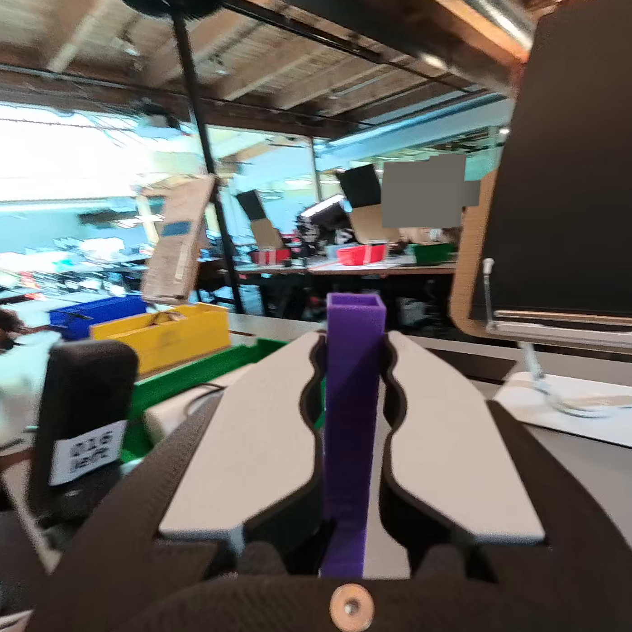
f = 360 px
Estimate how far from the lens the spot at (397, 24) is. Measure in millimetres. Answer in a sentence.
The camera sees the spot at (397, 24) at a depth of 3488mm.

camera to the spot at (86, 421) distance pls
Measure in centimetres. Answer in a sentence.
Measured from the camera, the spot at (86, 421) is 21.6cm away.

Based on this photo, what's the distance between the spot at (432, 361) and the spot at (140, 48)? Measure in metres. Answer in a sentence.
A straight line from the spot at (432, 361) to the spot at (140, 48) would be 6.636m long.

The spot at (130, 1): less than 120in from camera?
yep

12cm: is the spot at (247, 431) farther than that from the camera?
nope

